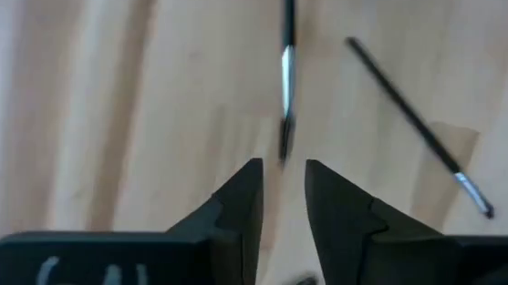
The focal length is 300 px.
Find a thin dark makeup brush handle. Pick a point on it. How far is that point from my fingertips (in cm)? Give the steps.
Where the fingertips would meet: at (289, 175), depth ≈ 11.0 cm
Thin dark makeup brush handle: at (357, 48), depth ≈ 18.1 cm
Ahead = object depth - fingertip depth = 18.1 - 11.0 = 7.1 cm
Right of the fingertips ≈ 4.9 cm
Down from the fingertips ≈ -6.5 cm
Total distance = √(ahead² + right² + down²) = √(7.1² + 4.9² + (-6.5)²) = 10.8 cm
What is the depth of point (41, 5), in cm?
18.8
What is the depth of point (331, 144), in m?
0.18
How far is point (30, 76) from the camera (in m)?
0.19
